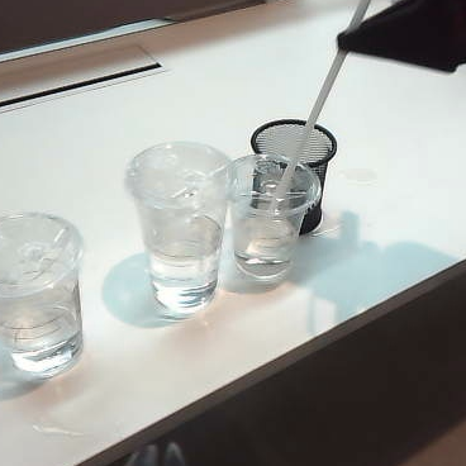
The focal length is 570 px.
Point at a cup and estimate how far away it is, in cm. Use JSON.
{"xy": [18, 264], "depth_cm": 44.3}
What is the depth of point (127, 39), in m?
1.027
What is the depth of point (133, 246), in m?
0.637
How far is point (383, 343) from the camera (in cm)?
144.5
